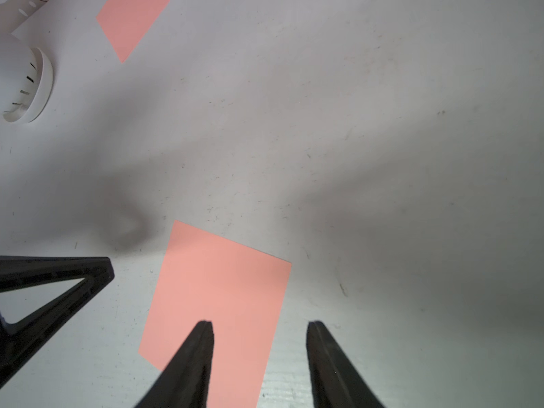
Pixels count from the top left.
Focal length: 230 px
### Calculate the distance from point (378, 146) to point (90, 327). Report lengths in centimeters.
31.4

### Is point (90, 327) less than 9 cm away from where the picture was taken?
no

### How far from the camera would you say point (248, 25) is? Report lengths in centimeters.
21.6

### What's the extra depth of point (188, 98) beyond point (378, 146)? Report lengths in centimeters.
6.6

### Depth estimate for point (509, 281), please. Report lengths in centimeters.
13.0

